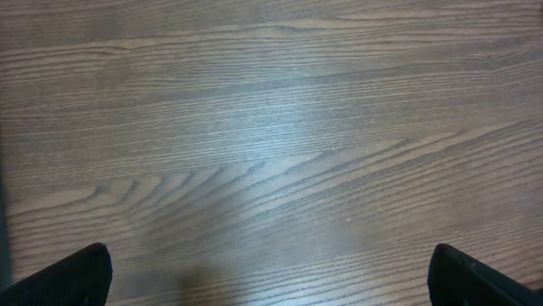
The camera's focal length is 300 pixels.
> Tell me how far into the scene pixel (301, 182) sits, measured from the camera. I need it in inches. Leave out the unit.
13.8
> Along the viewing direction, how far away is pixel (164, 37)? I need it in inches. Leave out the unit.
13.6
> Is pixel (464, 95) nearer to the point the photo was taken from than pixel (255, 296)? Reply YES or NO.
NO
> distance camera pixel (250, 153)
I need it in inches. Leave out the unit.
13.7
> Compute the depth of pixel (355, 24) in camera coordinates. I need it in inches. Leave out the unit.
14.9
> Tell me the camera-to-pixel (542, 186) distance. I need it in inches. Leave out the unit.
15.4
